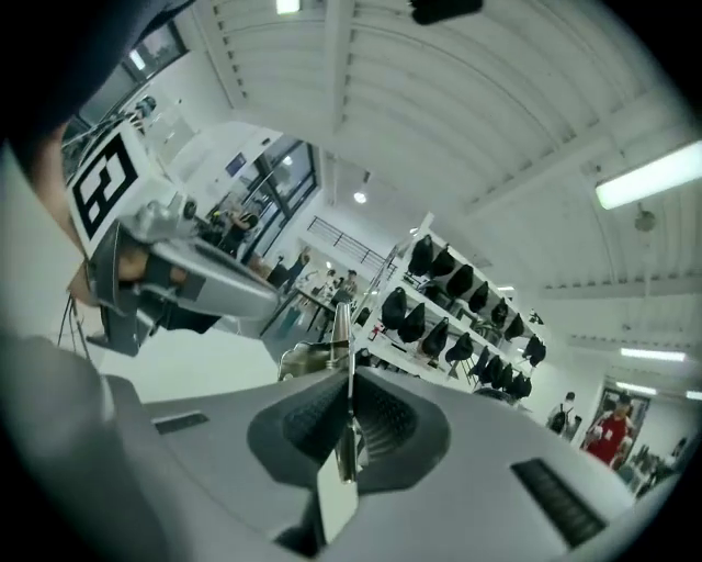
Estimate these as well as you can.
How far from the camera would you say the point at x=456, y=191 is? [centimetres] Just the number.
168.9
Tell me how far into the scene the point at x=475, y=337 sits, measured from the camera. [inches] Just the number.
41.4
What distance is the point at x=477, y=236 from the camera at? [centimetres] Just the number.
198.9
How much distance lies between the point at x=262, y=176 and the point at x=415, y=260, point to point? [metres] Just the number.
4.783
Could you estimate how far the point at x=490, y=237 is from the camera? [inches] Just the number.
74.2
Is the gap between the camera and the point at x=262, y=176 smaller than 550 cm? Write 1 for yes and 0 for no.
1
